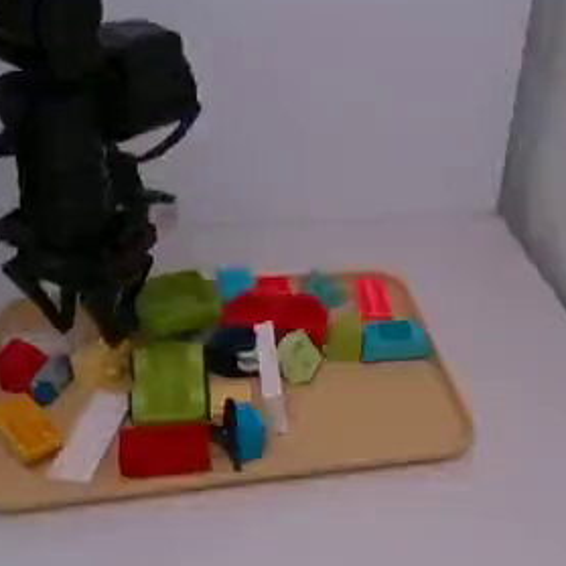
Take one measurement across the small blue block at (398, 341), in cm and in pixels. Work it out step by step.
Physical size ≈ 5.8 cm
Endpoints: (364, 341), (429, 341)
Size in the image = 429 − 364 = 65 px
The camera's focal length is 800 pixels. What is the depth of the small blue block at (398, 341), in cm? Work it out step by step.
Distance from the camera = focal length × physical size ÷ size in the image = 800 × 5.8 ÷ 65 = 71.4 cm
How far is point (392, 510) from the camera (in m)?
0.580
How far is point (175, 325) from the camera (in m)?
0.675
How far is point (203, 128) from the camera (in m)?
0.806
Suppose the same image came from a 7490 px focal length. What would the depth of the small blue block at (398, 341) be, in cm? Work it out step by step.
Distance from the camera = focal length × physical size ÷ size in the image = 7490 × 5.8 ÷ 65 = 668.3 cm
